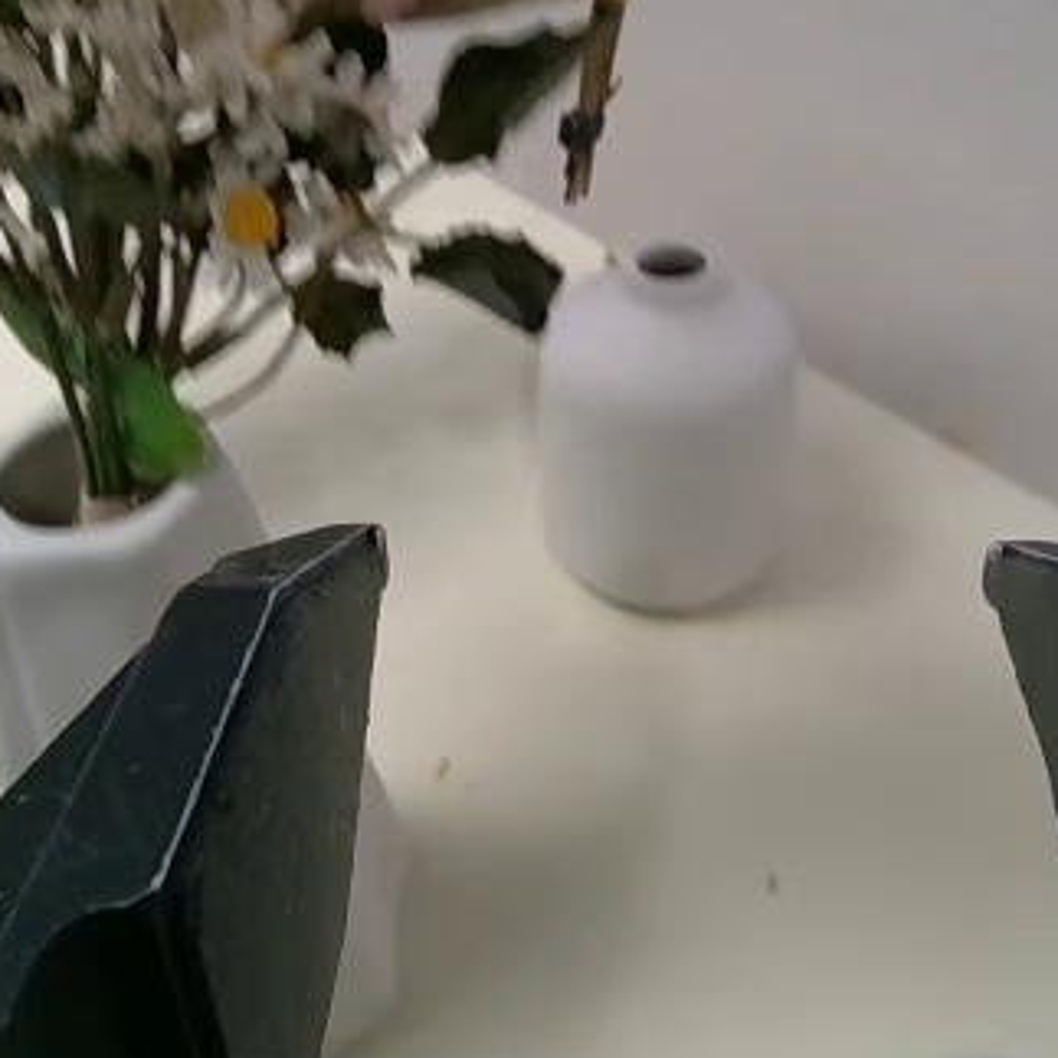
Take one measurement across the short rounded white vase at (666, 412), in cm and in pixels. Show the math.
True size ≈ 10.1 cm
Opposite edges: (656, 611), (675, 248)
Size in the image = sqrt((675 - 656)^2 + (611 - 248)^2) = 363 px
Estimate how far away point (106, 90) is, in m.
0.161
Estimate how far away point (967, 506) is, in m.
0.401
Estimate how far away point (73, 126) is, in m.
0.166
